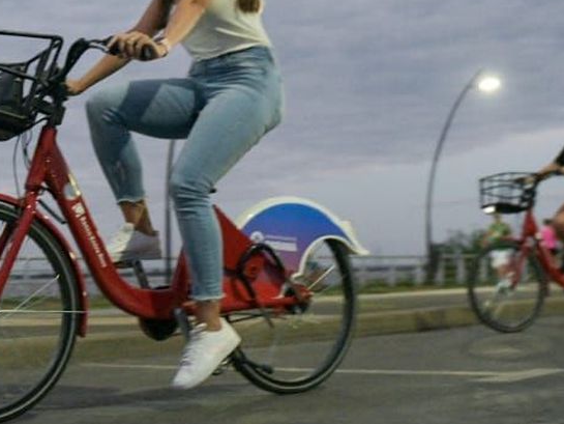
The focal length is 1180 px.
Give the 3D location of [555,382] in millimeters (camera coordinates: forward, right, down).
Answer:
(5917, 1280, 806)

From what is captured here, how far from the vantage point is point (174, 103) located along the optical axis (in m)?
5.08

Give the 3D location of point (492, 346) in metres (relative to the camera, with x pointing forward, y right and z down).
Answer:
(8.38, 1.40, 0.91)

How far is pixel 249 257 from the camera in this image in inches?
222

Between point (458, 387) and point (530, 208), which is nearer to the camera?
point (458, 387)

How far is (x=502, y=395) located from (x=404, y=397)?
425 millimetres

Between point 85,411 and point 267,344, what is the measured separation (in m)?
1.21

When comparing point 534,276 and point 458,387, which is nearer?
point 458,387

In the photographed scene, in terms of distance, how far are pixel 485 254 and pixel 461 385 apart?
5185 millimetres

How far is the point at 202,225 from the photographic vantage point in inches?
199

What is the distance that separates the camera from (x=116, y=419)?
4565 millimetres

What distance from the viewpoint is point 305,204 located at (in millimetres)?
6108

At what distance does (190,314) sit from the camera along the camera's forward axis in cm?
511

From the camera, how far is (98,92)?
5.00 metres

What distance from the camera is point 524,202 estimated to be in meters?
10.8

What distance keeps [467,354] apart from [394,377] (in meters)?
1.70

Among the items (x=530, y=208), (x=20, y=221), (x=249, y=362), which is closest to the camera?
(x=20, y=221)

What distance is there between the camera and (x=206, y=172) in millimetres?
5024

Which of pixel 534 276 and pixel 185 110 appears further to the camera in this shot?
pixel 534 276

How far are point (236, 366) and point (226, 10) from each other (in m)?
1.59

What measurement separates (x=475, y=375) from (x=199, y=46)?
2.28 meters

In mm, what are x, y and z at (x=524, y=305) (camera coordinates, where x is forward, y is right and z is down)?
(10596, 2041, 795)

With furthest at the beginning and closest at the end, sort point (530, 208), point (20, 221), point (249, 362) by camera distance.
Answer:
point (530, 208) > point (249, 362) > point (20, 221)
